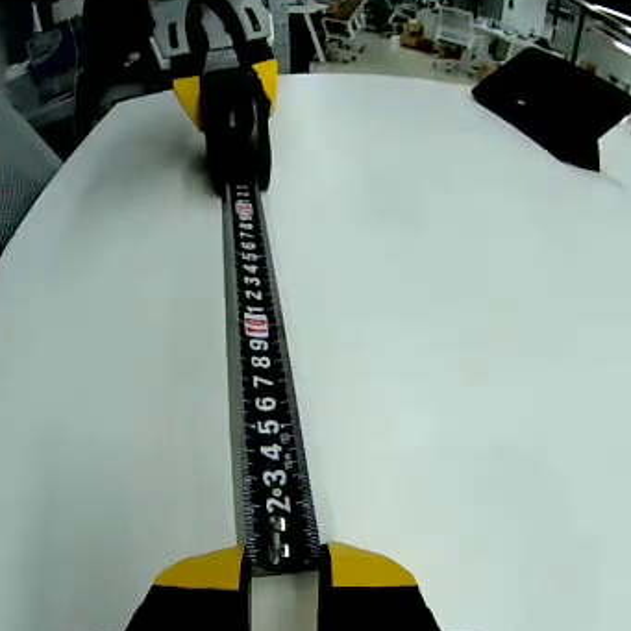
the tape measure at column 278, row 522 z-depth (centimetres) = 12.1
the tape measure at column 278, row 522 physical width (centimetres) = 2.6
